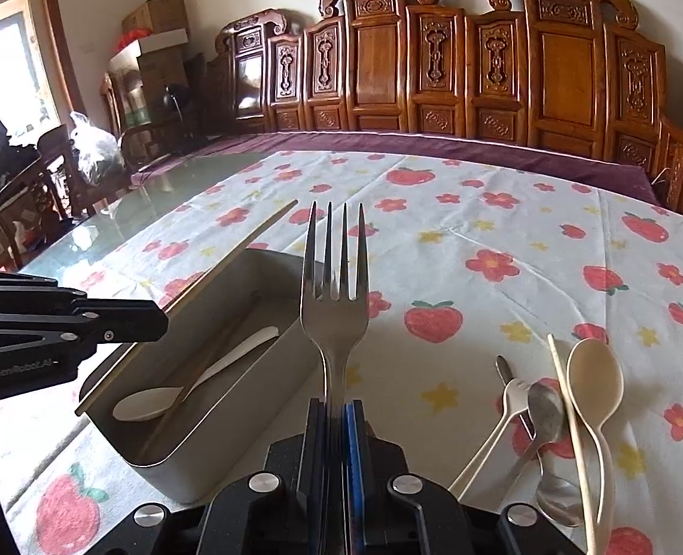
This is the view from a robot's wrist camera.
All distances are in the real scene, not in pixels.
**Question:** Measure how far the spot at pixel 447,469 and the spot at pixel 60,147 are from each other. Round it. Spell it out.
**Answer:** one hundred fifty centimetres

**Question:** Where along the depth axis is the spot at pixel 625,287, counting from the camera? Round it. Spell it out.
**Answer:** thirty centimetres

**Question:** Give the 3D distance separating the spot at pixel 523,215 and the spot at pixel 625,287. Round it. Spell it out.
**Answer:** seventeen centimetres

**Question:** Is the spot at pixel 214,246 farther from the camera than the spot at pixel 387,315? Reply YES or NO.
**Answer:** YES

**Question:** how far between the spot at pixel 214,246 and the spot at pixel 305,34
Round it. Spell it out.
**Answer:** one hundred thirty-eight centimetres

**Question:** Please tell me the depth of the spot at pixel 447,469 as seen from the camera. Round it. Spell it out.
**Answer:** nineteen centimetres

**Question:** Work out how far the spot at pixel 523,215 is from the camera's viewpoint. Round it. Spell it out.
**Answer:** forty-four centimetres

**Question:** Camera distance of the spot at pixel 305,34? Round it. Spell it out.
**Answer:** one hundred thirty-seven centimetres

